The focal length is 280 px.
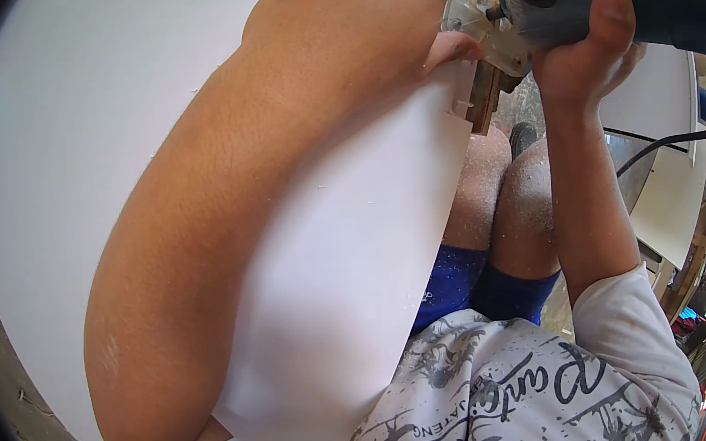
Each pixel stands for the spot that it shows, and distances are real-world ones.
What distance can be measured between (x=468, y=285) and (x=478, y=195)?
0.140m

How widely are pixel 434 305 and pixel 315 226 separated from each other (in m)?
0.299

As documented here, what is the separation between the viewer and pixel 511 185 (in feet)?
1.076

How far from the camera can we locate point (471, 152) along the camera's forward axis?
356 millimetres

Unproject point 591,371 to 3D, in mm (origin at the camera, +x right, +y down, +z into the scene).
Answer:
(205, 135, 143)

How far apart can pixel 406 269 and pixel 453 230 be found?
187mm

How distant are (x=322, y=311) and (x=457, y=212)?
24.5 cm

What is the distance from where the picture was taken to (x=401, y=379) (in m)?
0.245

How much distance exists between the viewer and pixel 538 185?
296mm

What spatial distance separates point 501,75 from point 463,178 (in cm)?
19.3

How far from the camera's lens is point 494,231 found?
37.1 cm

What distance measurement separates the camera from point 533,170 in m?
0.299

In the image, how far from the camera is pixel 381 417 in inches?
7.84

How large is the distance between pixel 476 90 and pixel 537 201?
19.2 cm

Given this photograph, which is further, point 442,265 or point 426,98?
point 442,265

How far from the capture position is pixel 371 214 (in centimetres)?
17.9

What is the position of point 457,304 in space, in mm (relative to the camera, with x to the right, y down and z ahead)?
(166, 136, 405)

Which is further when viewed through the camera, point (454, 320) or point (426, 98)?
point (454, 320)

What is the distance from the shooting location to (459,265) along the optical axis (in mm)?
371

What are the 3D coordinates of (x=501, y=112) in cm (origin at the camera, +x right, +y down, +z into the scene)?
(42.3, -31.6, 66.5)
